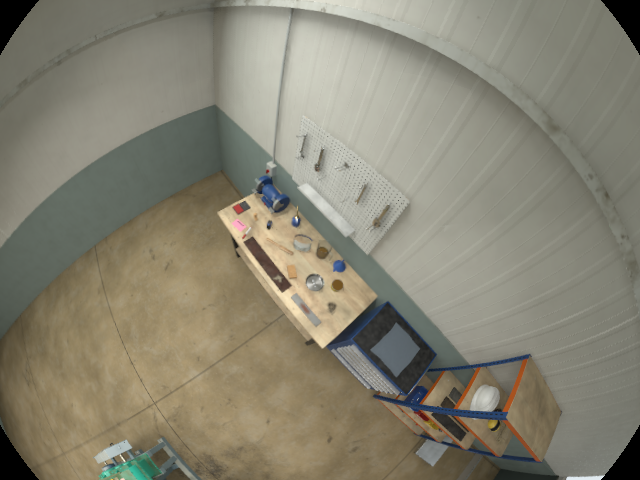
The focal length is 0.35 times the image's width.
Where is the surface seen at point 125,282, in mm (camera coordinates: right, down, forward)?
(-2575, 563, 2119)

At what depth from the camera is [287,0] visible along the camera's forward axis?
2.468 feet

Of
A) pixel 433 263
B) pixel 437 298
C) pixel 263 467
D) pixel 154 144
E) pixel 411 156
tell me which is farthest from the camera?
pixel 154 144

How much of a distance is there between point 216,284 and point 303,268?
131.1 cm

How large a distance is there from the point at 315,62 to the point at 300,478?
12.178 feet

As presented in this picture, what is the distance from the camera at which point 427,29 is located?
529 mm

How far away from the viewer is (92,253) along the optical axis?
83.55 inches

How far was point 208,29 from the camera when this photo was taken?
1435 millimetres

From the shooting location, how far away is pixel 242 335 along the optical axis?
222.0cm

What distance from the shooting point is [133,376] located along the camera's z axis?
1.59 metres

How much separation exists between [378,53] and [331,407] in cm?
298.6

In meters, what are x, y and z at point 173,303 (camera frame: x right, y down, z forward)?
(-1.753, 0.760, 2.193)

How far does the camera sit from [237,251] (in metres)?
2.46

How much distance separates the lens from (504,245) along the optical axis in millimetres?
786

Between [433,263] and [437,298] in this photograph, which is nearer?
[433,263]

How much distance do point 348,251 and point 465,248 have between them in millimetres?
986

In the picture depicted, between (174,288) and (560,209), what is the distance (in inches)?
131.35

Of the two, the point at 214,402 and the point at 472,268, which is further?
the point at 214,402

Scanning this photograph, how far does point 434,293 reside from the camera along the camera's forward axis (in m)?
1.30

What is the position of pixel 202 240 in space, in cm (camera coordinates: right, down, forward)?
(-156.4, 0.7, 268.5)

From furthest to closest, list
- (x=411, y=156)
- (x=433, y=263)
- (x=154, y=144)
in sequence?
(x=154, y=144) > (x=433, y=263) > (x=411, y=156)

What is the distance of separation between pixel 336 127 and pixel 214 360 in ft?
8.14

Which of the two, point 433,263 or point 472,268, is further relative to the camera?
point 433,263
